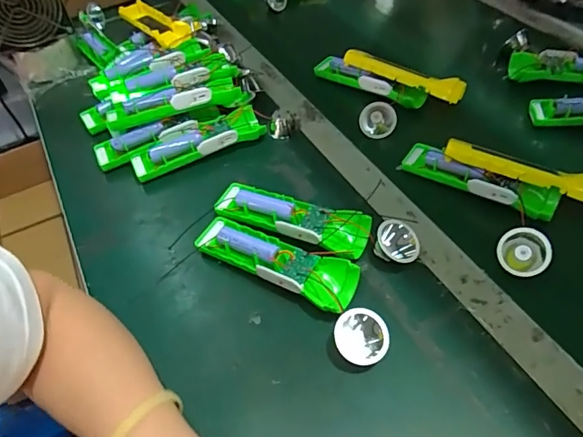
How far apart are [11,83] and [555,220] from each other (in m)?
1.051

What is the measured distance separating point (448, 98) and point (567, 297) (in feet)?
0.911

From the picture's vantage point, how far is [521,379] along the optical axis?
0.363m

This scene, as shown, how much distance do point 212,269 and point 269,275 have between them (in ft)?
0.227

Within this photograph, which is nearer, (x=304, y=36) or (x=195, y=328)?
(x=195, y=328)

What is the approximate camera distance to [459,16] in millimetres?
1270

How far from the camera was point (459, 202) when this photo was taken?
512 millimetres

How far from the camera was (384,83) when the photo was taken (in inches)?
23.66

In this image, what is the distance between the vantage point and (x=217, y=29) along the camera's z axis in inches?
29.35

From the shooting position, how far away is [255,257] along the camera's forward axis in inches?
17.02

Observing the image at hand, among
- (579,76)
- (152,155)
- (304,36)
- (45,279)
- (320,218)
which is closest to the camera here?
(45,279)

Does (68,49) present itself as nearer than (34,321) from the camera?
No

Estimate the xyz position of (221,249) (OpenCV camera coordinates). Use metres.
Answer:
(-0.070, 0.031, 0.456)

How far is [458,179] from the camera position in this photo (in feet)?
1.642

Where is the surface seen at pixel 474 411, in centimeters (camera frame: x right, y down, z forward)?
(14.1, 14.9, 35.0)

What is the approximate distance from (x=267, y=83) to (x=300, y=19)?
33.0cm

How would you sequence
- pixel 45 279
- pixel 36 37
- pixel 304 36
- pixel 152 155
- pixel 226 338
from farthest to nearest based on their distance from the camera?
pixel 304 36
pixel 36 37
pixel 152 155
pixel 226 338
pixel 45 279

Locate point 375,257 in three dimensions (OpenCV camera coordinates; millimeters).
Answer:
(83, 39, 450)

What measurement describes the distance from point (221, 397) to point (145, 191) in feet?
0.883

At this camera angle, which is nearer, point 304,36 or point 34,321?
point 34,321

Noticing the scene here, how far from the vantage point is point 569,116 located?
55.4cm

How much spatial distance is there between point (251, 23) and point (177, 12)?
22.8 cm

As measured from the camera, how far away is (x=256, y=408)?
0.368 meters
